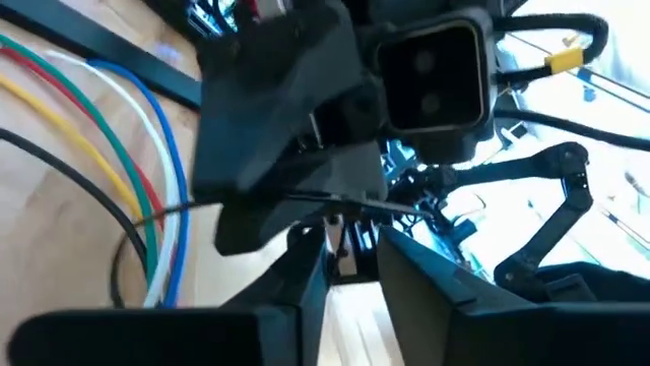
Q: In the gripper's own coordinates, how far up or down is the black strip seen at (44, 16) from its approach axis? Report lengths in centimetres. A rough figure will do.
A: up by 9 cm
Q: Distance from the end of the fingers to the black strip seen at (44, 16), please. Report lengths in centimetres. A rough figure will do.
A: 28 cm
